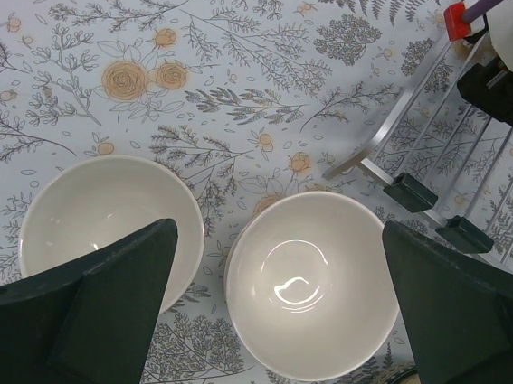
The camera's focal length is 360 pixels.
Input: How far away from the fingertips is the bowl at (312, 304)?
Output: My estimate: 151 mm.
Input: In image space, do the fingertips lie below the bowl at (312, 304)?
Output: No.
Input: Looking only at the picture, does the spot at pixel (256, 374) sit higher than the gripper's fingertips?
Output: No.
